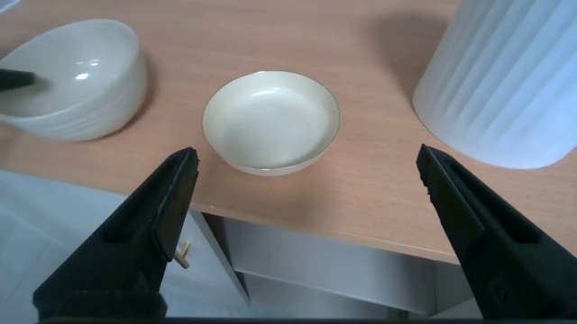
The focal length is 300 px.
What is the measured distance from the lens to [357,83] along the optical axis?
0.374 metres

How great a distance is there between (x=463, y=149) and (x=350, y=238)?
0.152 metres

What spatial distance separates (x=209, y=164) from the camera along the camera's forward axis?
0.997ft

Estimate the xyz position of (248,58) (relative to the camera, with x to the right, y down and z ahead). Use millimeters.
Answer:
(-55, -145, 413)

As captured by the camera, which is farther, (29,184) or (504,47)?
(29,184)

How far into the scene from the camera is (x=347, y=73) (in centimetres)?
38.8

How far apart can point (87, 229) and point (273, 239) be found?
1.147 feet

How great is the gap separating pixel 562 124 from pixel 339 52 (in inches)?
10.38

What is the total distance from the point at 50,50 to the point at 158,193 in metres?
0.344

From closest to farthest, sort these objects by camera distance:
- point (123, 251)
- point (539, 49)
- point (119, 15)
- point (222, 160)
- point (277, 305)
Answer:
point (123, 251)
point (539, 49)
point (222, 160)
point (119, 15)
point (277, 305)

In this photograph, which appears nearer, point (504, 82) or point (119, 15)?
point (504, 82)

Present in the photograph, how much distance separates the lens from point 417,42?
16.70 inches

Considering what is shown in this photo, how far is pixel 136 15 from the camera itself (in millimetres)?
493

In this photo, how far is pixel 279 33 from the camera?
0.447 metres

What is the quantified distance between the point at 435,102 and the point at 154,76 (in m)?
0.349

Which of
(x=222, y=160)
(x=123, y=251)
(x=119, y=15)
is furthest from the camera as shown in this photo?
(x=119, y=15)

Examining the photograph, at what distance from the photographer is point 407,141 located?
12.36 inches

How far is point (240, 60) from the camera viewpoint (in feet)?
1.345

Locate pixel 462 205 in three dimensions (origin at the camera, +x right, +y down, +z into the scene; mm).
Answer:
(54, 13, 89)

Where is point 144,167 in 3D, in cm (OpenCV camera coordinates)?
(-14.8, 0.6, 30.5)

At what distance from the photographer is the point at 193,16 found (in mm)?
482

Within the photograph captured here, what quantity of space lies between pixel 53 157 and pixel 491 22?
439 millimetres

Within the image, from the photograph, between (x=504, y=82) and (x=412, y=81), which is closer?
(x=504, y=82)
